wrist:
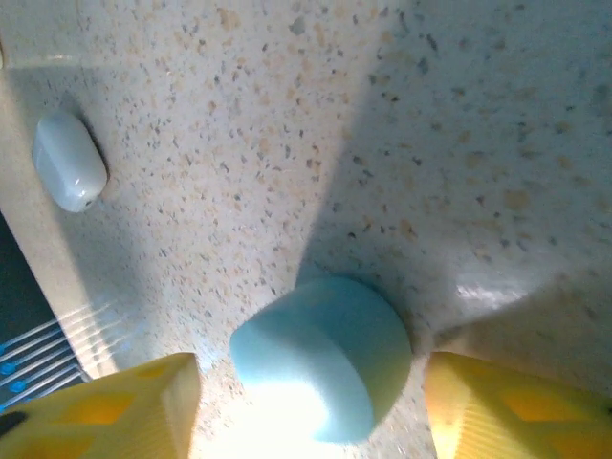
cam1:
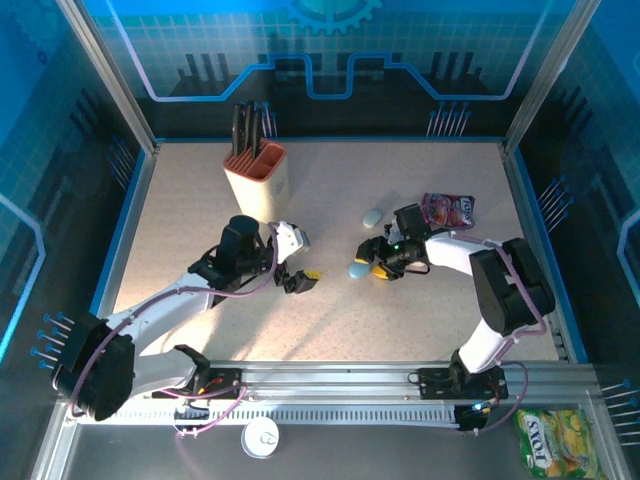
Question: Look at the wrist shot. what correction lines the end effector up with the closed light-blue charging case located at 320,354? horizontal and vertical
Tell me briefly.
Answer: Go 0.2 cm right and 1.1 cm up.

